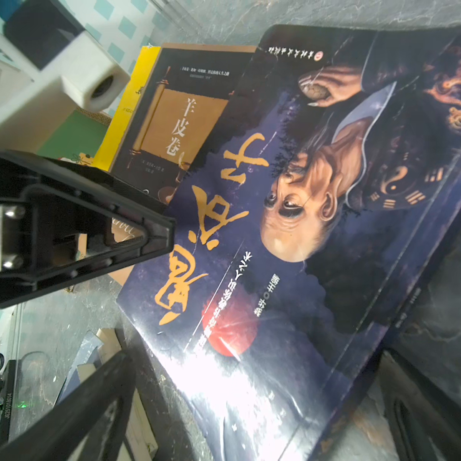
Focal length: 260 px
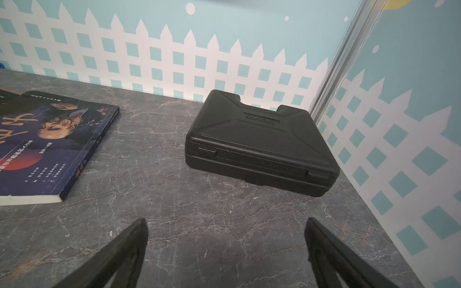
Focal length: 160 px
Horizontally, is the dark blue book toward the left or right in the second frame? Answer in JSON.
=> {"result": "left"}
